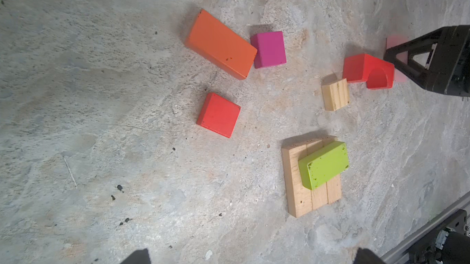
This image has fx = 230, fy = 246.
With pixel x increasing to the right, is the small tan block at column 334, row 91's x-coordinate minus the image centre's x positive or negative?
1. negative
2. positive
2.
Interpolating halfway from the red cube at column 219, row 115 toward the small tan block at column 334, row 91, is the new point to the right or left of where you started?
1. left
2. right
2.
